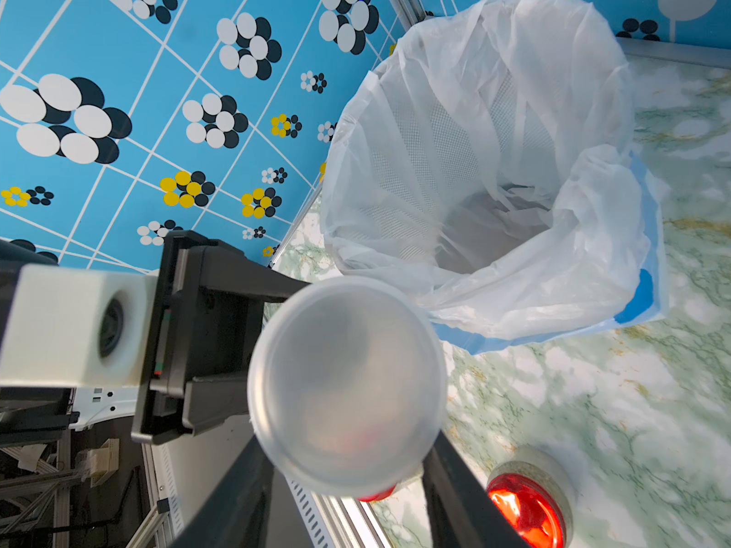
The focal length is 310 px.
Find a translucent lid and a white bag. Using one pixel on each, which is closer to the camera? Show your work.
Translucent lid: pixel (384, 412), depth ~ 8.5 cm
White bag: pixel (482, 192), depth ~ 44.9 cm
Compare the depths: 8.5 < 44.9
Closer to the camera: translucent lid
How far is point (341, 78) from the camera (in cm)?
68.3
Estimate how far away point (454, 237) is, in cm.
46.1
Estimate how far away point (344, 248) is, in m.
0.259
